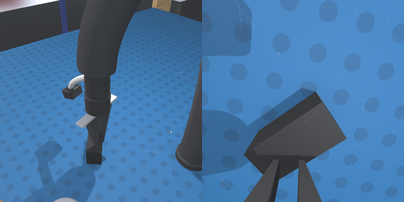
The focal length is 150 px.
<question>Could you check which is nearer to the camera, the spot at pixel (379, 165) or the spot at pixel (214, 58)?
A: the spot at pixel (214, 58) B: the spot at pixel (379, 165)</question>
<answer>A: the spot at pixel (214, 58)</answer>
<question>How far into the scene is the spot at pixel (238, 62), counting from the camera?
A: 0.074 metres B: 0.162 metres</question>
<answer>B: 0.162 metres</answer>
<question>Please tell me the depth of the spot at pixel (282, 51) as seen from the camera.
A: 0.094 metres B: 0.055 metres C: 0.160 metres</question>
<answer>C: 0.160 metres</answer>
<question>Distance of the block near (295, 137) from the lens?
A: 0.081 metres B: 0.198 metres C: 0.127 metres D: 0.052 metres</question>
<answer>C: 0.127 metres</answer>
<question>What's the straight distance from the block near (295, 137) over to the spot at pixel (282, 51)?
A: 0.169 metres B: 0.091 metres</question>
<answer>B: 0.091 metres</answer>
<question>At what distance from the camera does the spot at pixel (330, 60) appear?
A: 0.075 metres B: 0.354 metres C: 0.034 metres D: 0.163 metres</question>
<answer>D: 0.163 metres</answer>
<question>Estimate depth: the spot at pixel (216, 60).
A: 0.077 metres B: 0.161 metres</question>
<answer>B: 0.161 metres</answer>
